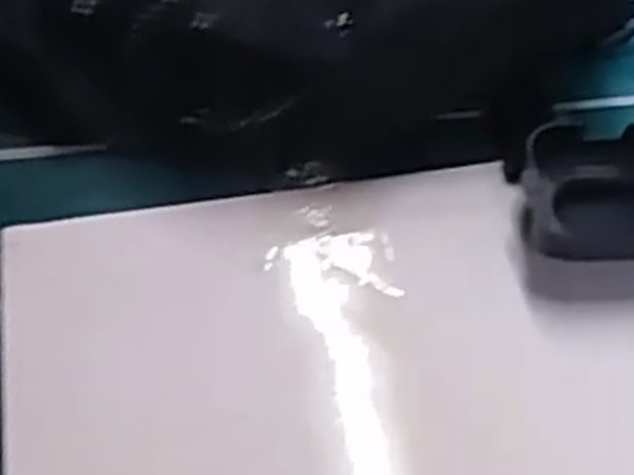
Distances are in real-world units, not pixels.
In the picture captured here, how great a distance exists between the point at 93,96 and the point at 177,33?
44 mm

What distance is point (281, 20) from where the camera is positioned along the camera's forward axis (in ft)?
1.20

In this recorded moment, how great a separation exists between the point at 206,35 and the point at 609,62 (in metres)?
0.17

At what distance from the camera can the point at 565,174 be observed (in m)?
0.37

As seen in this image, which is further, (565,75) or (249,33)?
(565,75)

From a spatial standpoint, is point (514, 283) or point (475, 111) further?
point (475, 111)

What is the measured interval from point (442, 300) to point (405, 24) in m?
0.10

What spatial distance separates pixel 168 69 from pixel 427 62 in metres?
0.10

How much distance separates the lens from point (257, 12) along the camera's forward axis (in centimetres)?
36.4

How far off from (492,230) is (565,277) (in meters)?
0.03

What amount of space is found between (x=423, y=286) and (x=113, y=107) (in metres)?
0.14

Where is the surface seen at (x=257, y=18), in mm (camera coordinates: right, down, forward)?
(-22, -79, 365)

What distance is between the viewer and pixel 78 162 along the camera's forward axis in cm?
38.7

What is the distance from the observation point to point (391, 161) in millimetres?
392

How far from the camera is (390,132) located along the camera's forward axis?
38.9cm

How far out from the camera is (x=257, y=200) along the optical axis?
377mm

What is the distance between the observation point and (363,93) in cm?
38.2

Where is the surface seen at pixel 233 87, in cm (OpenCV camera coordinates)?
(-3.1, -5.6, 37.6)

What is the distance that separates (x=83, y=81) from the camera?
0.39 metres

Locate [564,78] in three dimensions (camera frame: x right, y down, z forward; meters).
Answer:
(0.100, -0.064, 0.406)
